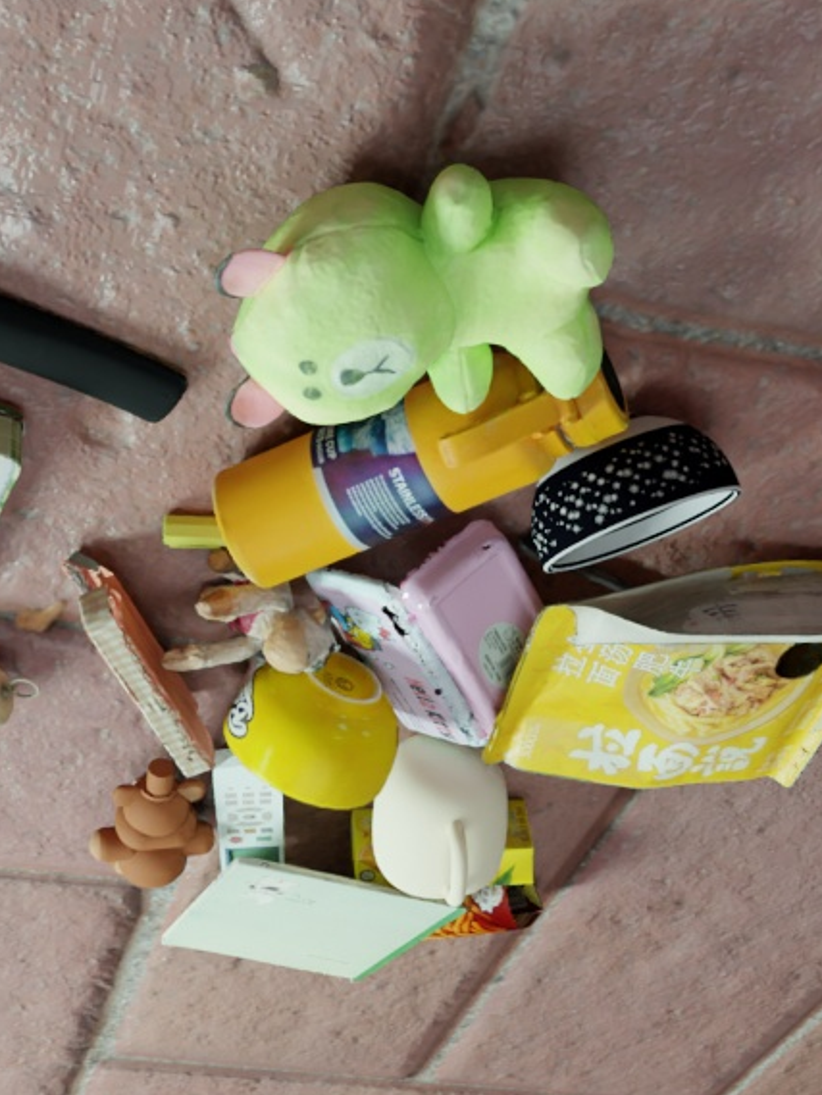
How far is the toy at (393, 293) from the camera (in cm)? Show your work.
Edge pixels: (220, 283), (614, 246)
True size ≈ 20.0 cm
Apparent size = sqrt((614 - 220)^2 + (283 - 246)^2) = 396 px
Focal length ≈ 1770 px
Depth = focal length * true size / apparent size = 1770 * 20.0 / 396 = 89.4 cm
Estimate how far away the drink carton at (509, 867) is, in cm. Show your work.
Edge pixels: (350, 842), (534, 842)
True size ≈ 14.0 cm
Apparent size = 534 - 350 = 184 px
Depth = focal length * true size / apparent size = 1770 * 14.0 / 184 = 134.7 cm
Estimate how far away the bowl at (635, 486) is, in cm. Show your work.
Edge pixels: (530, 546), (722, 450)
True size ≈ 12.4 cm
Apparent size = sqrt((722 - 530)^2 + (546 - 450)^2) = 215 px
Depth = focal length * true size / apparent size = 1770 * 12.4 / 215 = 102.1 cm
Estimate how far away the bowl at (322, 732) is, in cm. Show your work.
Edge pixels: (223, 731), (399, 731)
True size ≈ 11.7 cm
Apparent size = 399 - 223 = 176 px
Depth = focal length * true size / apparent size = 1770 * 11.7 / 176 = 117.7 cm
